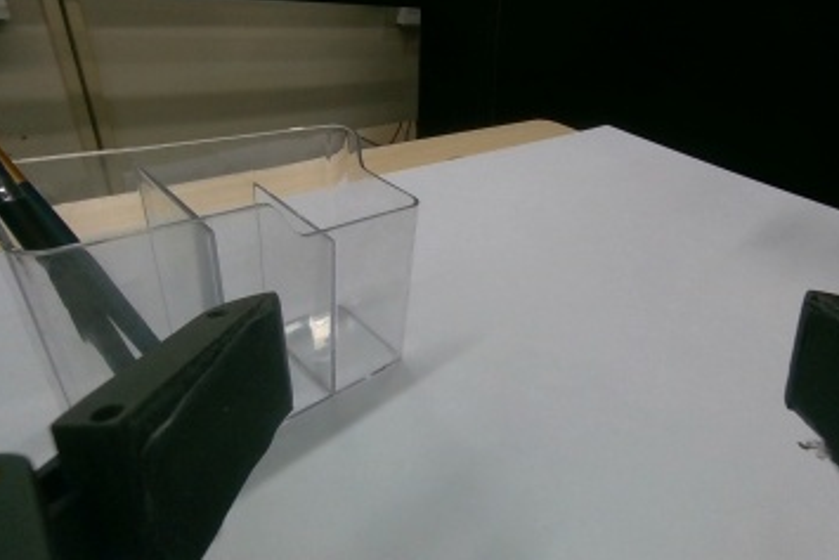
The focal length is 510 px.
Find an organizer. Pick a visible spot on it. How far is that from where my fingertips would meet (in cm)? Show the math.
Where the fingertips would meet: pixel (531, 309), depth ≈ 11.4 cm
Organizer: pixel (216, 220), depth ≈ 14.8 cm
Ahead = object depth − fingertip depth = 14.8 − 11.4 = 3.4 cm
Right of the fingertips ≈ -8.8 cm
Down from the fingertips ≈ -2.3 cm
Straight-line distance = √(ahead² + right² + down²) = √(3.4² + (-8.8)² + (-2.3)²) = 9.7 cm
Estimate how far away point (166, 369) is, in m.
0.06
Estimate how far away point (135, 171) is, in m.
0.18
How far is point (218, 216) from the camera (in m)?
0.15
